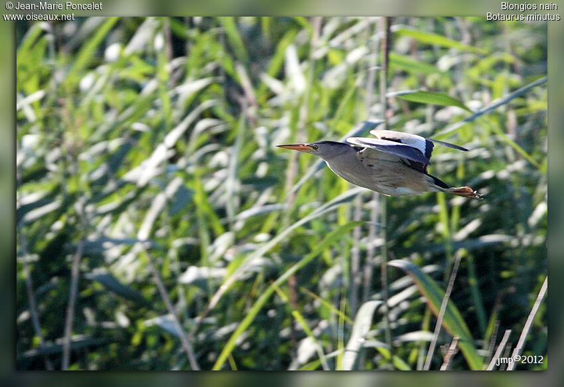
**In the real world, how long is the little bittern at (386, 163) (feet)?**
~1.2 feet.

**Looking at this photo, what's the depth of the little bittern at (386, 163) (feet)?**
~6.2 feet.

